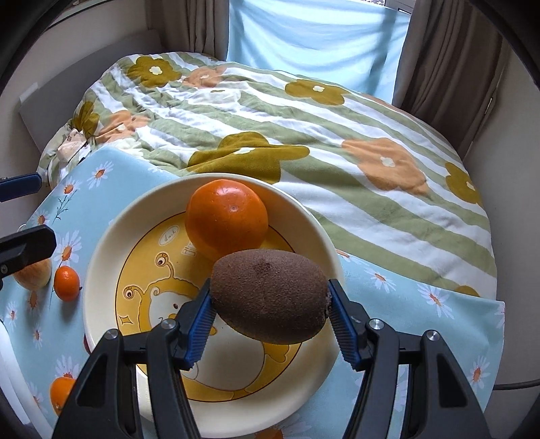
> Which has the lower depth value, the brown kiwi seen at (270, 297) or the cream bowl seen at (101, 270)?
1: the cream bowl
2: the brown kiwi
2: the brown kiwi
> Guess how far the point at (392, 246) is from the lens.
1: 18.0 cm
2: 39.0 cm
2: 39.0 cm
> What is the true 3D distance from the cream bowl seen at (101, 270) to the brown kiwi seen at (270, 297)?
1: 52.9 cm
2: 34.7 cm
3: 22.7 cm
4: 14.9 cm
4: 14.9 cm
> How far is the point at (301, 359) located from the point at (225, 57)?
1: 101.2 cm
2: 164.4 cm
2: 164.4 cm
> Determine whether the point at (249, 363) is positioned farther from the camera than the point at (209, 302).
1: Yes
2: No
1: Yes
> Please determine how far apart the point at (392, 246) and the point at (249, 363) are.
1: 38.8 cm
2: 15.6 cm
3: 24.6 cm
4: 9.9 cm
1: 38.8 cm
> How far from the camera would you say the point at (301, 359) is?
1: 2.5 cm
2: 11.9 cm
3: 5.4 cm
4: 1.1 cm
2: 11.9 cm
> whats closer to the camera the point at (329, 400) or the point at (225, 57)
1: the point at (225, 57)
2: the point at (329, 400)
2: the point at (329, 400)
